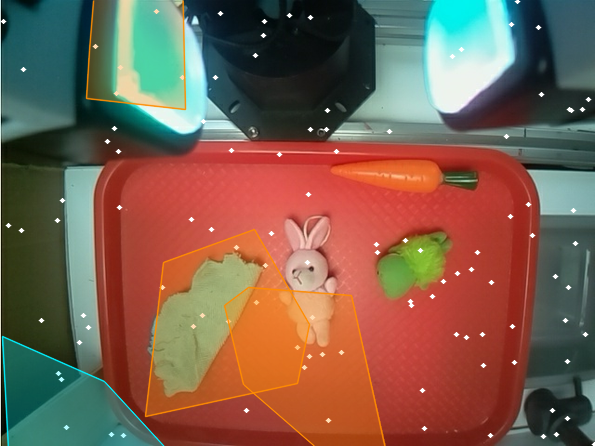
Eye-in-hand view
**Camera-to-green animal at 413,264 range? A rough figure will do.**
Looks like 25 cm.

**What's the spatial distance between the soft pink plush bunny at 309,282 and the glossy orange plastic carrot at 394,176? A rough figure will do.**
approx 11 cm

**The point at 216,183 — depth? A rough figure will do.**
Estimated at 28 cm.

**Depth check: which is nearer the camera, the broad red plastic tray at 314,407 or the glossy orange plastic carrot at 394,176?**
Going with the glossy orange plastic carrot.

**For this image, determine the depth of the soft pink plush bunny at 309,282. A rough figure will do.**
It's 25 cm away.

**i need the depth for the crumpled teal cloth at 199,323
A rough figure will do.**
28 cm.

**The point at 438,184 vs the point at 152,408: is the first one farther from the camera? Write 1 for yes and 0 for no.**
0

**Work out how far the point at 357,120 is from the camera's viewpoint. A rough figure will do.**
Roughly 28 cm.

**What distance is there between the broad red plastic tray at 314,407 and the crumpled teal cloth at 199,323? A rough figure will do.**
My estimate is 14 cm.

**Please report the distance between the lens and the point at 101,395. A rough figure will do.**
Somewhere near 29 cm.

